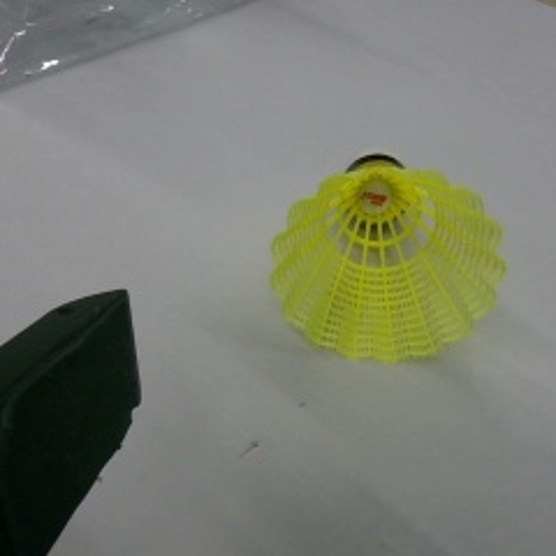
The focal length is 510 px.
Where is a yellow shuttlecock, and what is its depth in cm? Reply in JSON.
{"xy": [390, 265], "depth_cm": 17.7}
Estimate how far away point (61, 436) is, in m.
0.064
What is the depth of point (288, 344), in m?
0.161
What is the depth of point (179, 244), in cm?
18.2
